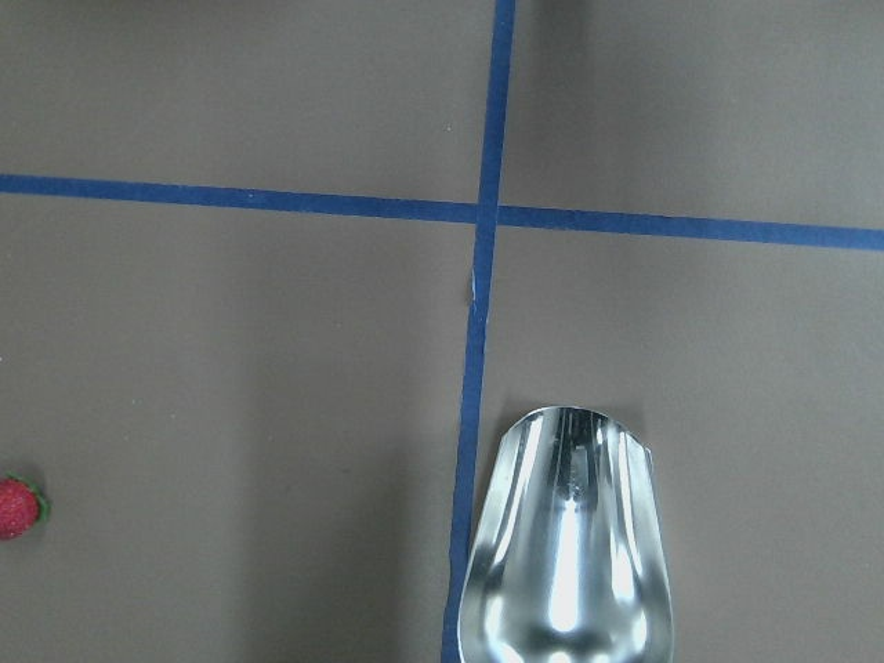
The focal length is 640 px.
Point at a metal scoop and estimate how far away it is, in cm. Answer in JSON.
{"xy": [567, 586], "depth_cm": 30.1}
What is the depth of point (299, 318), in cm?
33.3
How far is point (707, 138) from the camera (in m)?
0.31
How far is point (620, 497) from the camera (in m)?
0.31
